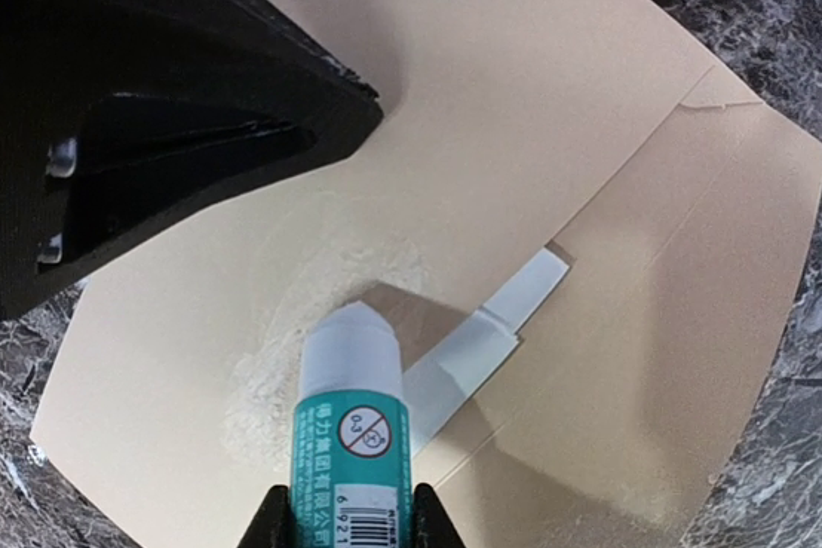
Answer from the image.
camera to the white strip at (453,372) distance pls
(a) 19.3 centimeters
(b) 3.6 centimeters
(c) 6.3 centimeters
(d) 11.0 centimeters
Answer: (d) 11.0 centimeters
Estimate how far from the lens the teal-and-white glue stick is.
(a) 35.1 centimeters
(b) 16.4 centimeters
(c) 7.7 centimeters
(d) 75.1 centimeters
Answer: (c) 7.7 centimeters
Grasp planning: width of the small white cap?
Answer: 2.0 centimeters
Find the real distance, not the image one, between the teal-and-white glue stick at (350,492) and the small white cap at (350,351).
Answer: 2.8 centimeters
